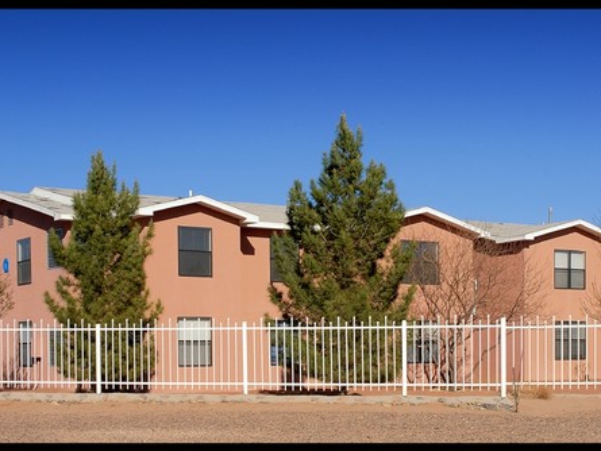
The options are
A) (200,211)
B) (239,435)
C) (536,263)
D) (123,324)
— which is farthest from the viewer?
(536,263)

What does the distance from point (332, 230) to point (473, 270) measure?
6811 mm

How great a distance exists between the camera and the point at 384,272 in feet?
77.9

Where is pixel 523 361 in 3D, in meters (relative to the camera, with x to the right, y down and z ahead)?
(6.16, 3.76, 29.29)

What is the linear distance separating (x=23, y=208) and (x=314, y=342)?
9.51m

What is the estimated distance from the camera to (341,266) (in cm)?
2347

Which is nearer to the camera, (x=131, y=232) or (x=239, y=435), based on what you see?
(x=239, y=435)

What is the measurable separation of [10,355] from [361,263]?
31.1 feet

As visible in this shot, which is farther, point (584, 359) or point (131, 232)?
point (584, 359)

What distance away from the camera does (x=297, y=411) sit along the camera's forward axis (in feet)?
56.1

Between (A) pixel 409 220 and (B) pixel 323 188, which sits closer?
(B) pixel 323 188

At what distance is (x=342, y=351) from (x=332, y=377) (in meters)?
0.79

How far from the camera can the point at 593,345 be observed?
31.3 metres

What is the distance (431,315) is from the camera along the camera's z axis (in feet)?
93.2

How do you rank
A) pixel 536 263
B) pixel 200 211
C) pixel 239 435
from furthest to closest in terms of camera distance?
pixel 536 263 > pixel 200 211 > pixel 239 435

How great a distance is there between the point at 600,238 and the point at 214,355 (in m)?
13.2

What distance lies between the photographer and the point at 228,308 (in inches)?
1062

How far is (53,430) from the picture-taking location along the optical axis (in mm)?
14724

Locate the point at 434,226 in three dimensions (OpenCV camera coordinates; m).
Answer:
(3.73, 0.02, 29.66)

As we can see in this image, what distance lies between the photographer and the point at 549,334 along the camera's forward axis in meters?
30.9

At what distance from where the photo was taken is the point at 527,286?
30773 mm

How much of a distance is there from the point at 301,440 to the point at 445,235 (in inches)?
675

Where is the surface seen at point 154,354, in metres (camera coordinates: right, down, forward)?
(-2.97, 2.63, 21.92)
